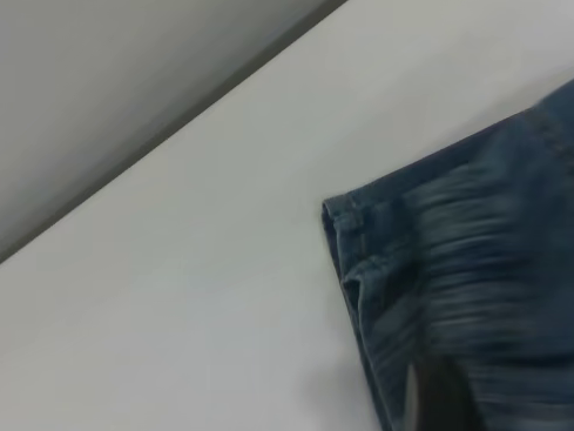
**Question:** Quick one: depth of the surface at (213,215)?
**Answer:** 466 mm

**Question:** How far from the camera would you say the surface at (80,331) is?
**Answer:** 465 mm

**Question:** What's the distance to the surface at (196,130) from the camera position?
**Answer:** 491 mm

